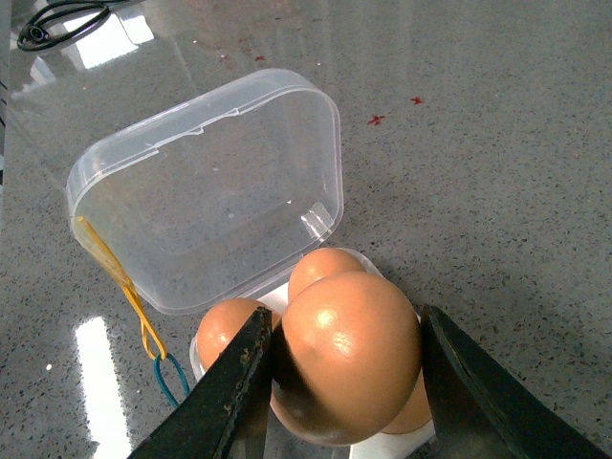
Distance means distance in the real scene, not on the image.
Q: What's the distance between the spot at (562, 136) and the spot at (402, 163)?
A: 12.0 cm
Q: what depth is the spot at (192, 414) at
A: 6.3 cm
Q: Between the spot at (4, 209) and the spot at (562, 136), which is further from where the shot was taken?
A: the spot at (4, 209)
Q: I'm checking: the spot at (5, 335) further than 10 cm from the camera?
A: yep
Q: distance camera the spot at (402, 163)
A: 30.3 cm
Q: How far away does the spot at (48, 376) sit from the point where this was shot?
A: 23.5 cm
Q: How far off is the spot at (48, 376) from the spot at (4, 209)?
A: 21.8 cm
Q: Please report the distance between the lens and the spot at (559, 281).
A: 21.2 cm
